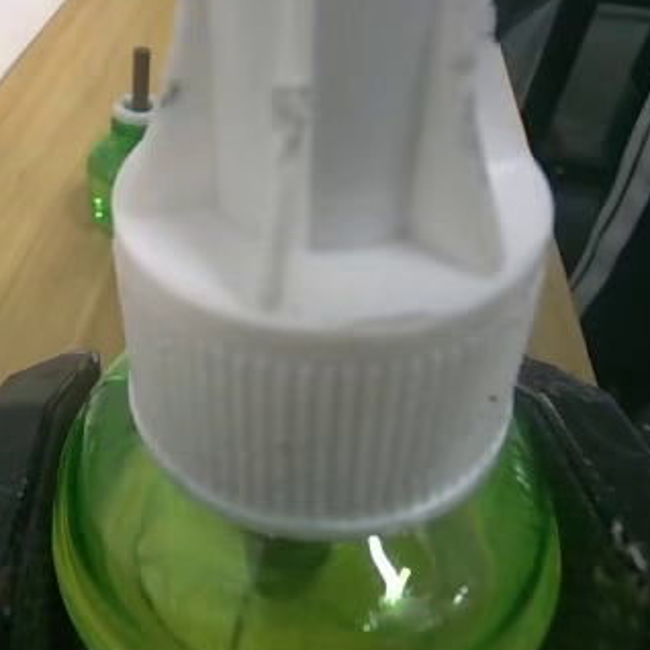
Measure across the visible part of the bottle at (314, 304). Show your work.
Real size ~ 3.0 cm
Edges: (121, 304), (536, 304)
Apparent size = 536 - 121 = 415 px
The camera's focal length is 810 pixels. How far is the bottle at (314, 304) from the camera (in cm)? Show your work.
Depth = focal length * real size / apparent size = 810 * 3.0 / 415 = 5.9 cm
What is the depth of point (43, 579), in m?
0.07
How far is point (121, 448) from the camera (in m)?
0.07
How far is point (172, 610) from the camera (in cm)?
6.1
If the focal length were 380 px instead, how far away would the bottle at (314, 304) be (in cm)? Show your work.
Depth = focal length * real size / apparent size = 380 * 3.0 / 415 = 2.7 cm
